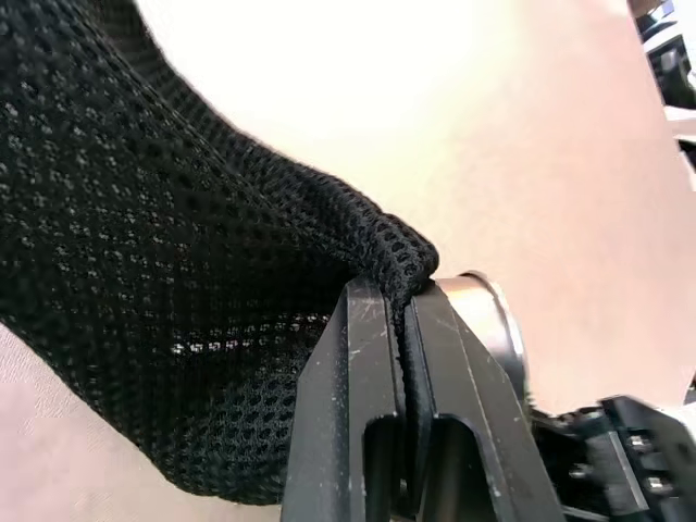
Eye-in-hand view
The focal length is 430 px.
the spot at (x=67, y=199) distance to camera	0.084 m
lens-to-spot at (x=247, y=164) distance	0.111 m
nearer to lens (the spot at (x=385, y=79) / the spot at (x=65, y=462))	The spot at (x=65, y=462)
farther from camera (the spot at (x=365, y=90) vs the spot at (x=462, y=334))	The spot at (x=365, y=90)
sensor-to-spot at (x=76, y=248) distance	0.086 m
